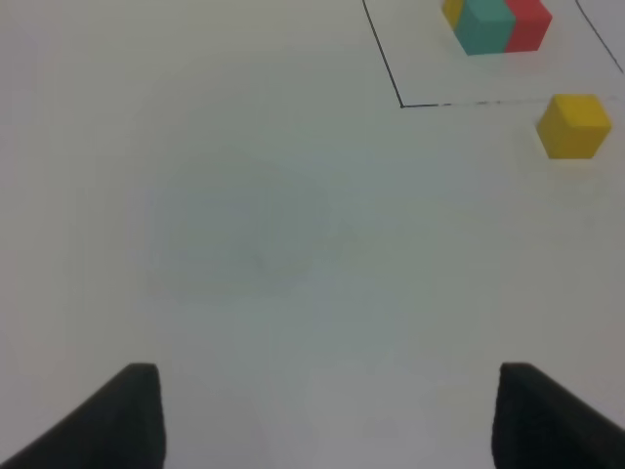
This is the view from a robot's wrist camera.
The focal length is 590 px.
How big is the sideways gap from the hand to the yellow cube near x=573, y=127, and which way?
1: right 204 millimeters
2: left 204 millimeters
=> 1
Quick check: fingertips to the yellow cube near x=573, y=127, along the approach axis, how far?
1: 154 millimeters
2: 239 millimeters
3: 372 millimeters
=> 3
